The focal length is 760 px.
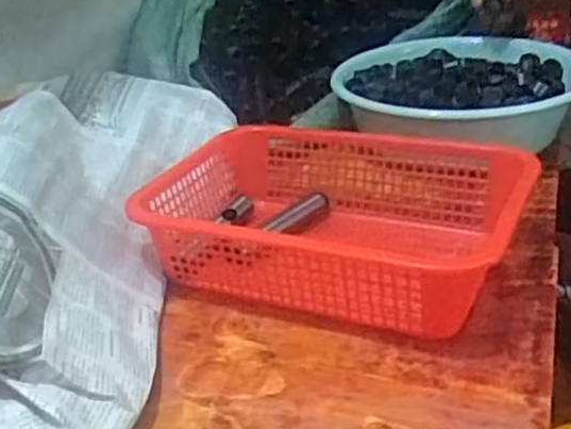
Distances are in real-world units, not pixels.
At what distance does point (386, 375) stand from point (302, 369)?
65mm

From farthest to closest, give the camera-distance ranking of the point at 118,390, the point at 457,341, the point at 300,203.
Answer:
1. the point at 300,203
2. the point at 457,341
3. the point at 118,390

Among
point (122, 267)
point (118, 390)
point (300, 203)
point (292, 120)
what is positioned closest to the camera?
point (118, 390)

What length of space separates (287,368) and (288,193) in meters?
0.266

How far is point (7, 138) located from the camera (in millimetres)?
652

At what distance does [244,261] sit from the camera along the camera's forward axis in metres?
0.671

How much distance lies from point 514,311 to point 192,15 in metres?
0.539

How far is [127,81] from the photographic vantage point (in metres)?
0.837

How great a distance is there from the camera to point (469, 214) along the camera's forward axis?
2.523 ft

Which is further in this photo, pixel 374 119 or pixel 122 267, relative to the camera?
pixel 374 119

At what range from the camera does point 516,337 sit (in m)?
0.633

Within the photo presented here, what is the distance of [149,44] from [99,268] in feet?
1.321

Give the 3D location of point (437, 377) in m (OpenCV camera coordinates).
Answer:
(0.114, 0.124, 0.594)

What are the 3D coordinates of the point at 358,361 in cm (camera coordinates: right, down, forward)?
(5.7, 11.7, 61.7)

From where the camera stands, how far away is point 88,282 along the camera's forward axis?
2.066 feet

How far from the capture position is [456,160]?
0.763m

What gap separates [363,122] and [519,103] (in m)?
0.162

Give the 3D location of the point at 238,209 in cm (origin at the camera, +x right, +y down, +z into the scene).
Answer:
(-5.1, -0.6, 80.7)

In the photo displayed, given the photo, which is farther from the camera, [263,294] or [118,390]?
[263,294]

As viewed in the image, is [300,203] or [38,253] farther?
[300,203]

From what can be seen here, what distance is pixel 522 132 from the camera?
83.2 centimetres

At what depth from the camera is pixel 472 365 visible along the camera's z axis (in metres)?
0.605

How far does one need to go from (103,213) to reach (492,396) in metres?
0.387
